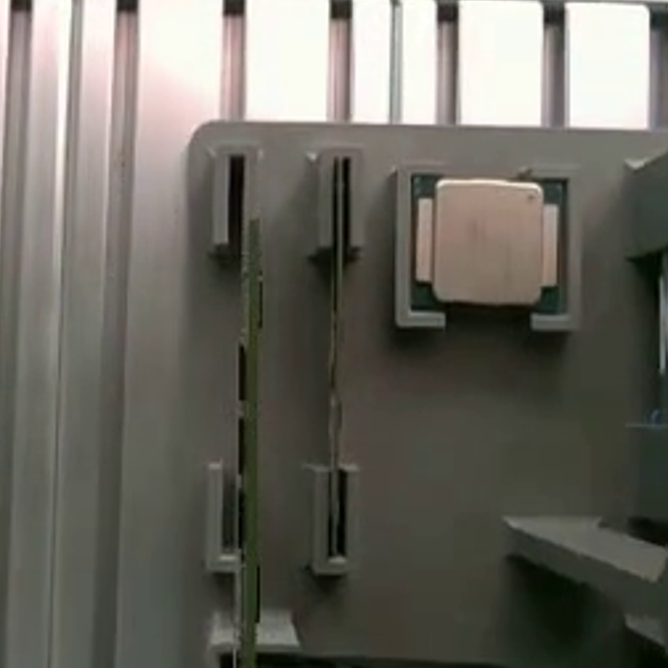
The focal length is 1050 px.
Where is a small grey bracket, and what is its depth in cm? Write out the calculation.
Position in the image: (332, 489)
Edge pixels: (331, 470), (331, 576)
Apparent size = 576 − 470 = 106 px
Physical size ≈ 3.5 cm
Distance from the camera = focal length × physical size ÷ apparent size = 1050 × 3.5 ÷ 106 = 34.7 cm
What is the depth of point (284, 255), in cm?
37.8
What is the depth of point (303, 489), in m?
0.372
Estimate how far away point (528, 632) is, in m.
0.370
